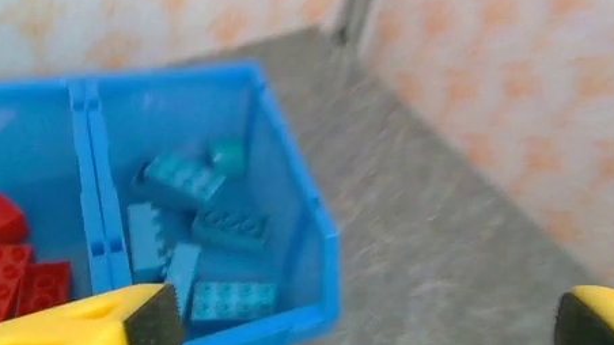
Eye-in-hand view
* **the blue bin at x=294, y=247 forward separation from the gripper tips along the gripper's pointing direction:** 28.1 centimetres.
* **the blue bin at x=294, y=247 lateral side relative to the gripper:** Left.
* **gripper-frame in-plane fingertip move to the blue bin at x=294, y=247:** 6.2 centimetres to the left, then 22.3 centimetres down.
